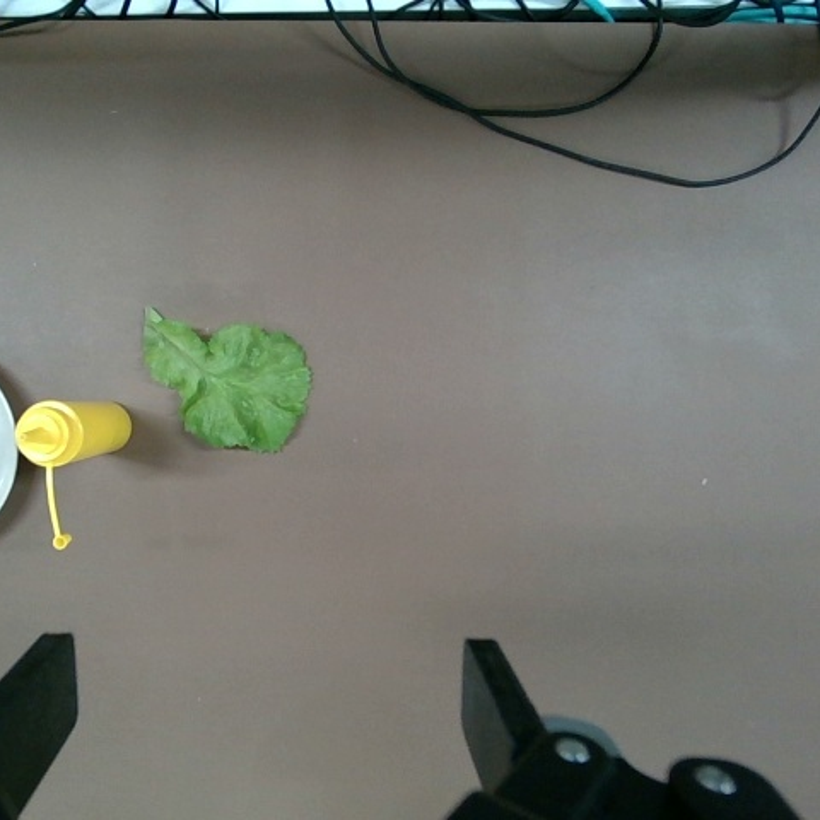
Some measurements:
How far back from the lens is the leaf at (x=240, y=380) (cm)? 59.8 cm
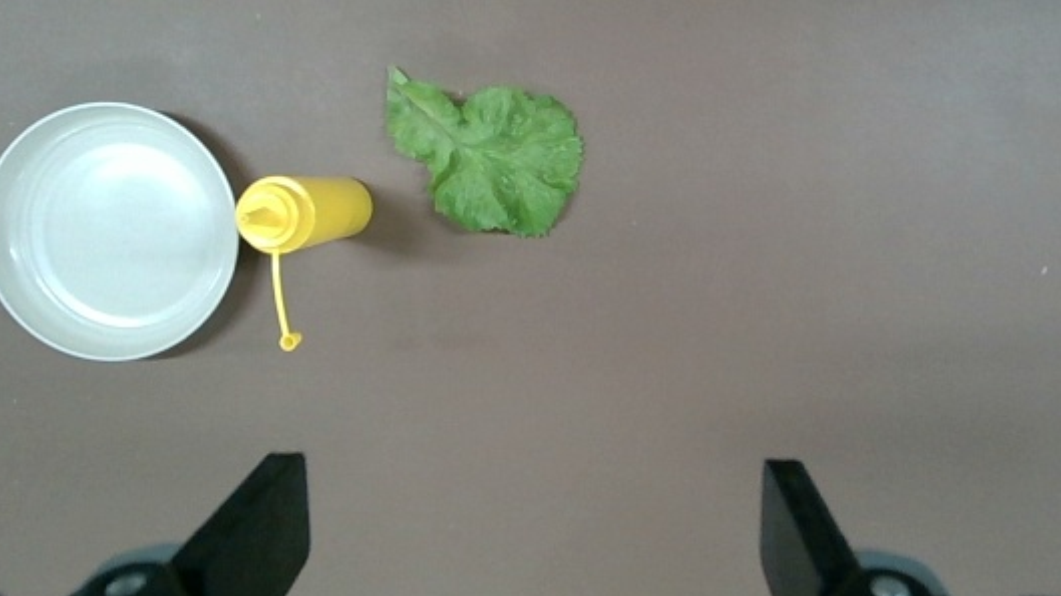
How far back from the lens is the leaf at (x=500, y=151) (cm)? 59.9 cm
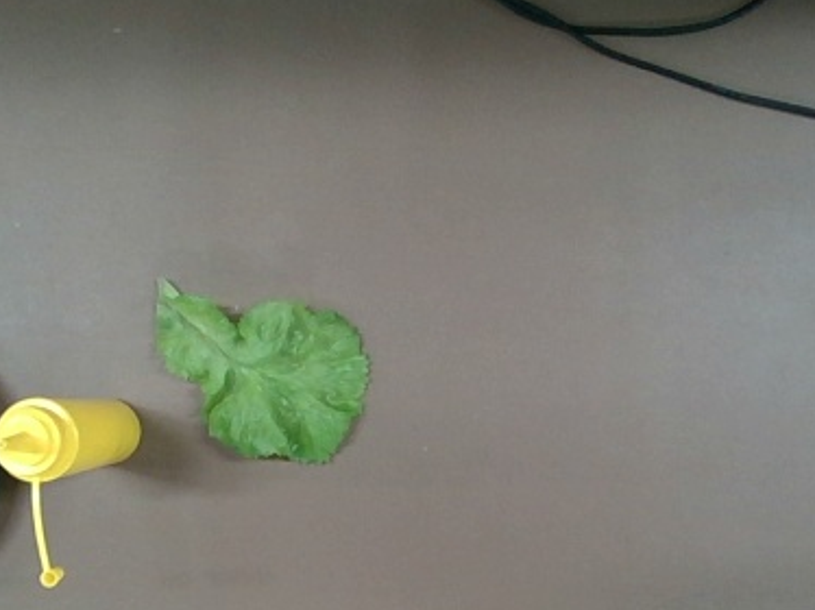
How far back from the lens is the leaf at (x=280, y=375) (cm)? 59.9 cm
